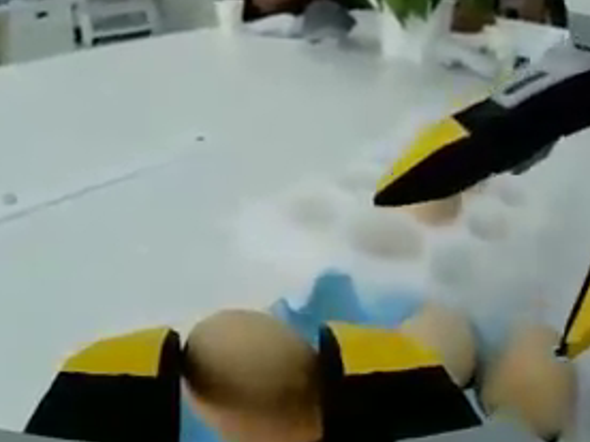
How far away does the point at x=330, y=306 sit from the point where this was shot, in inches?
8.7
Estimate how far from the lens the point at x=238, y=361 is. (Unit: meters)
0.115
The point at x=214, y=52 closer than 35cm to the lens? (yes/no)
no
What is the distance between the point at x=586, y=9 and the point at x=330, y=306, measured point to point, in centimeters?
18.5
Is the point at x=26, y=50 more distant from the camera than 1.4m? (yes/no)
yes
